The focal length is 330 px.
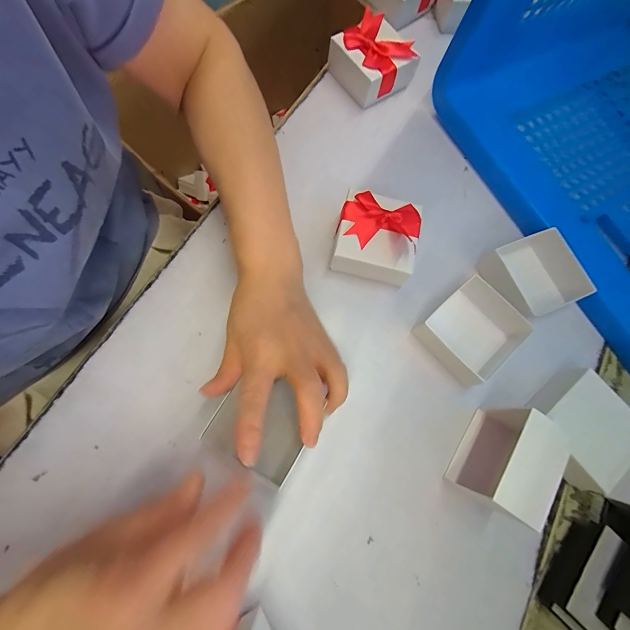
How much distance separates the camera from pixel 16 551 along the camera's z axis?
231mm

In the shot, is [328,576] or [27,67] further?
[328,576]

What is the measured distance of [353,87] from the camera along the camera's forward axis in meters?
0.366

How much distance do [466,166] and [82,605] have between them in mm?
445

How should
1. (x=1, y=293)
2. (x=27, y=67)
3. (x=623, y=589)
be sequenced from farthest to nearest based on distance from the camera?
(x=623, y=589) → (x=1, y=293) → (x=27, y=67)

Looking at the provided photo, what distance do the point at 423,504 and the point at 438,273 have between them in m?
0.209

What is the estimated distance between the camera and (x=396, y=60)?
342 mm

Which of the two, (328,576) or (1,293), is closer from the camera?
(1,293)

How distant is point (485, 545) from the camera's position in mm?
251

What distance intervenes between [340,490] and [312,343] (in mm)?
124

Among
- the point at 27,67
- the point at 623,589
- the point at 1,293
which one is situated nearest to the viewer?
the point at 27,67

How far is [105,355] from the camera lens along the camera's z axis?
0.273 m

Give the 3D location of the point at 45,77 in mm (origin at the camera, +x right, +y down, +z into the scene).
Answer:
(-136, -120, 166)

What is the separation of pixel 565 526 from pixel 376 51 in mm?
473

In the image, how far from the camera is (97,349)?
0.274 meters

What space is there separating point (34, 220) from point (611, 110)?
0.540 metres

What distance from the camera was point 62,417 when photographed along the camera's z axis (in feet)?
0.840

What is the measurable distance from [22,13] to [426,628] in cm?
42.7

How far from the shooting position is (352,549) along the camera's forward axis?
0.251m

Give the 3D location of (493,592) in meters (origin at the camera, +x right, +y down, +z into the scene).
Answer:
(0.133, 0.207, 0.246)

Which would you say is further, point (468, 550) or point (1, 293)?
point (468, 550)

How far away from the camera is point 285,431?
0.240 metres

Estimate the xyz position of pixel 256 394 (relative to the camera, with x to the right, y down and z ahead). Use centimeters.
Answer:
(-3.8, 5.1, 21.4)
